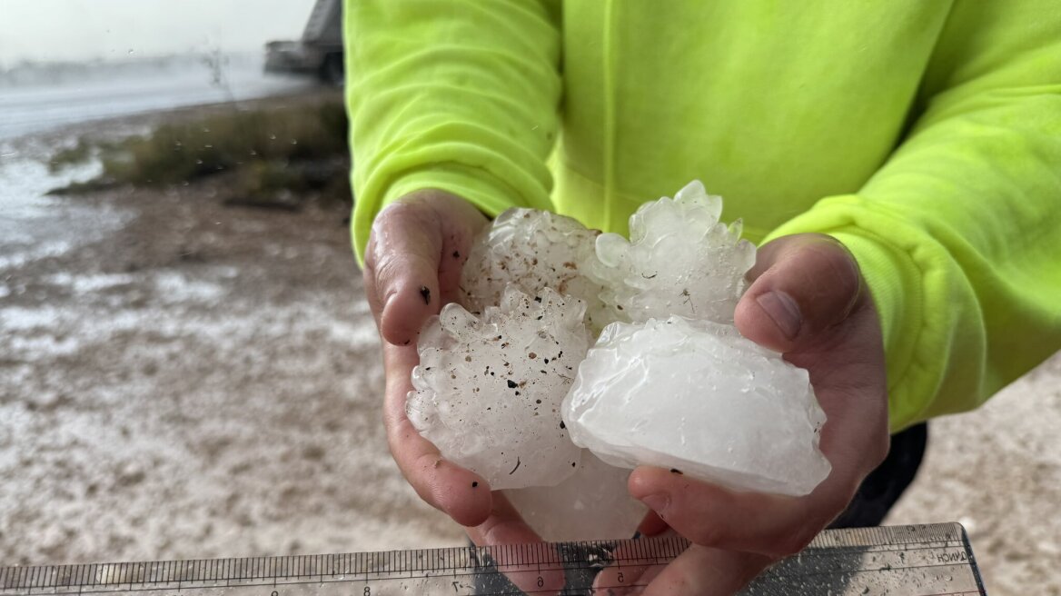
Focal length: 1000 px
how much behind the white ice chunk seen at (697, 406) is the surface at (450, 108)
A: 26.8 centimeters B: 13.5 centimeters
B: 13.5 centimeters
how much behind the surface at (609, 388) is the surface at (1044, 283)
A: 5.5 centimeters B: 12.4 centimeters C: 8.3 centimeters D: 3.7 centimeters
C: 8.3 centimeters
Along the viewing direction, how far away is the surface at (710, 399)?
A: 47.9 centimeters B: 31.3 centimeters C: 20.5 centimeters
B: 31.3 centimeters
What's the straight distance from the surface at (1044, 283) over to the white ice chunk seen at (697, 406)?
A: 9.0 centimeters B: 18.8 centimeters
B: 18.8 centimeters
